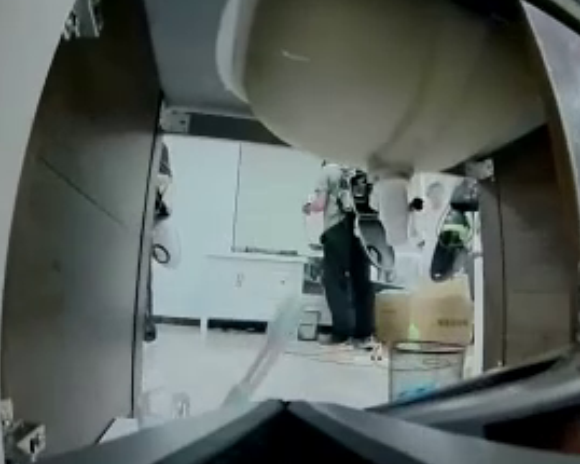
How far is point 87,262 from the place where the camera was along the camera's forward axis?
28.3 cm

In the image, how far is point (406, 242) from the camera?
0.456m

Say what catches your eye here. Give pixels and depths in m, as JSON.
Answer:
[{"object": "sink basin", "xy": [376, 63], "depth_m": 0.339}]

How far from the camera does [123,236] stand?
41.3cm

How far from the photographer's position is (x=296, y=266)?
3317mm

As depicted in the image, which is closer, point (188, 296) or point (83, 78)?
point (83, 78)

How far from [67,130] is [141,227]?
0.994 feet

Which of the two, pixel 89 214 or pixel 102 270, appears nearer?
pixel 89 214

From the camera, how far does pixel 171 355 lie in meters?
1.858

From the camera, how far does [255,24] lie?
1.160ft

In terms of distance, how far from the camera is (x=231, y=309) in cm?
310.2

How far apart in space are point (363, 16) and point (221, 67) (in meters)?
0.251

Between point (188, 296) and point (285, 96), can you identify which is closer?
point (285, 96)

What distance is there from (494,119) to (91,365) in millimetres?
580

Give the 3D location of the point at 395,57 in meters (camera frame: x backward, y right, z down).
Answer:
(-0.330, 0.117, -0.193)

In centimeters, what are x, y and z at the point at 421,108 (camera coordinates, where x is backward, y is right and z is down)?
(-37.8, 16.3, -15.2)

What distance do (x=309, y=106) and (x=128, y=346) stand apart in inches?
16.81

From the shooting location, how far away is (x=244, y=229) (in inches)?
152.75
